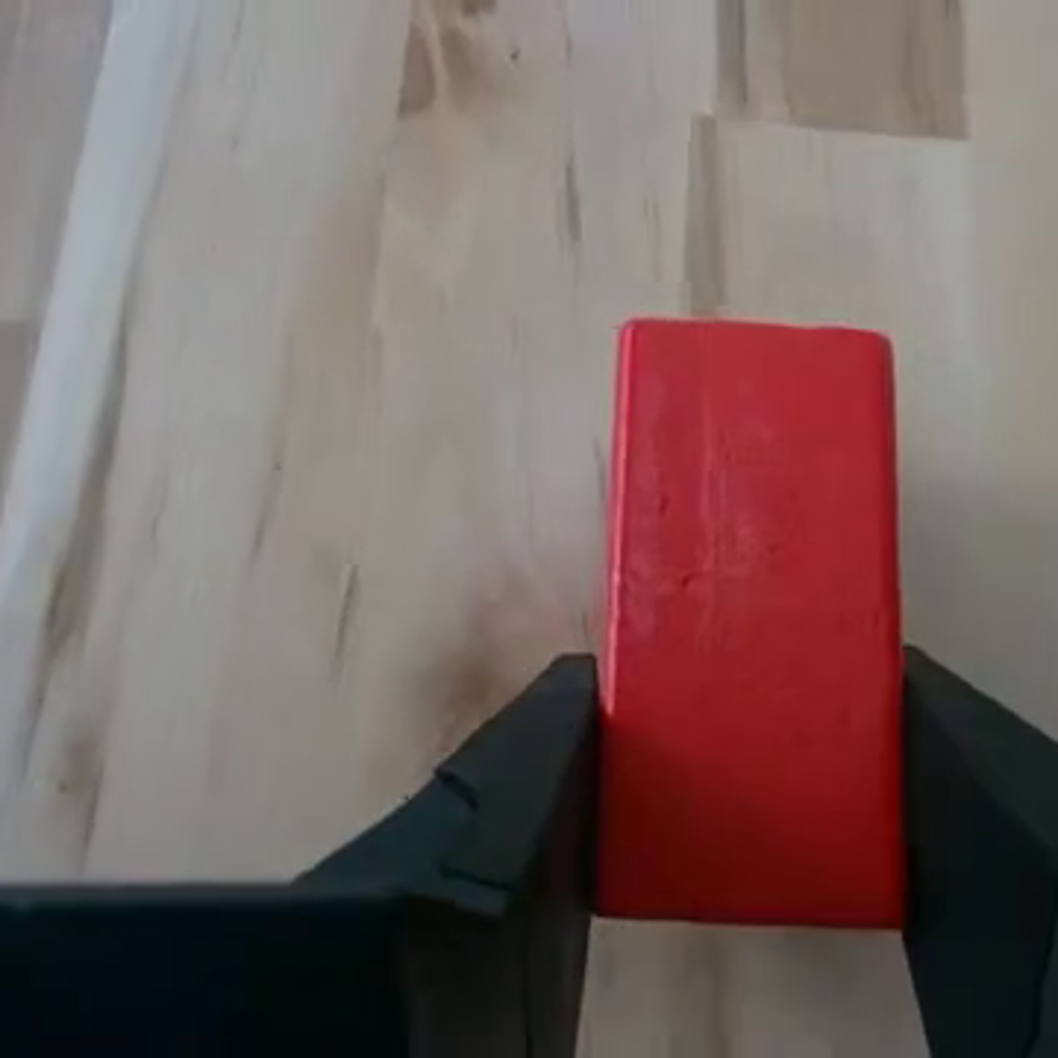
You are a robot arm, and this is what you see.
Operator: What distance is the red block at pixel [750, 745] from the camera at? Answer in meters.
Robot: about 0.088 meters
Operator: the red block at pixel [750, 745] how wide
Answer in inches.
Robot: about 1.1 inches
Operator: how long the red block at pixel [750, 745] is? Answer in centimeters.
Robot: about 5.8 centimeters
